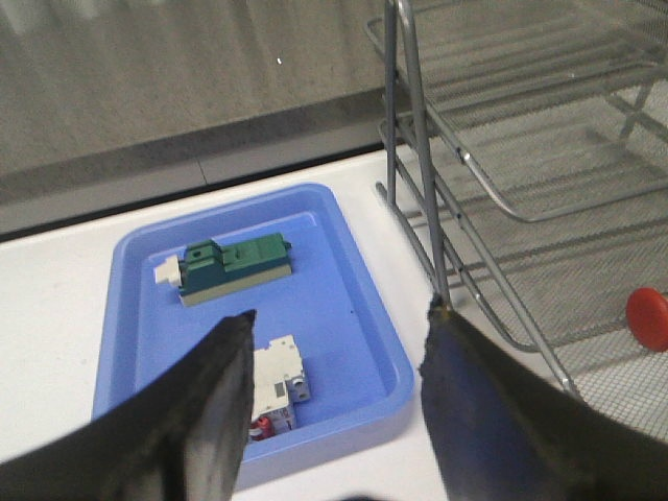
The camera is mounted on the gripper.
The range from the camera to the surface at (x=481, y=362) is 8.9 cm.
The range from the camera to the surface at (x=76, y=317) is 55.4 cm.
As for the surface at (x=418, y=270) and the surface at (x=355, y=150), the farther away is the surface at (x=355, y=150).
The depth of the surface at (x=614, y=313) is 44.6 cm.
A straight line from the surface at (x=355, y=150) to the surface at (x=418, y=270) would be 24.8 cm long.
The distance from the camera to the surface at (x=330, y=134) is 69.1 cm.
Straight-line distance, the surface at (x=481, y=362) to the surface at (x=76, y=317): 56.0 cm.
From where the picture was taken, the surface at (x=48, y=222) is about 68.7 cm away.
